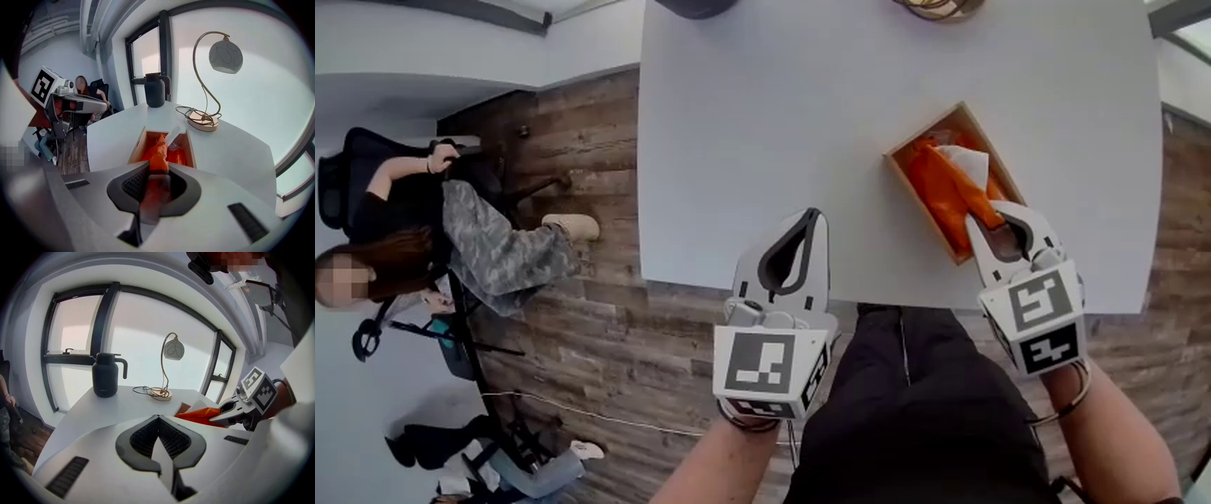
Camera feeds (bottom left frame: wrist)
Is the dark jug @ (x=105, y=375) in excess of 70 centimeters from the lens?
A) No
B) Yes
A
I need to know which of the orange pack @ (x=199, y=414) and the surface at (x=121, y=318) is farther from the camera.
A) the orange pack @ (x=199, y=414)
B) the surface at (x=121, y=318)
B
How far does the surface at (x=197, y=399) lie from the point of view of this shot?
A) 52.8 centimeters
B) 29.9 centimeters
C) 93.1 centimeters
A
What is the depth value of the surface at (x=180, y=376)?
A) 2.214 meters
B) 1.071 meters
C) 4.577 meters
B
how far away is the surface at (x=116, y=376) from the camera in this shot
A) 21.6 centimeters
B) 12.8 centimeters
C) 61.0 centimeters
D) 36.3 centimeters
D
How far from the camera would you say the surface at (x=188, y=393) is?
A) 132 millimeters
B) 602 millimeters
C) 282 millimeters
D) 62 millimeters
B
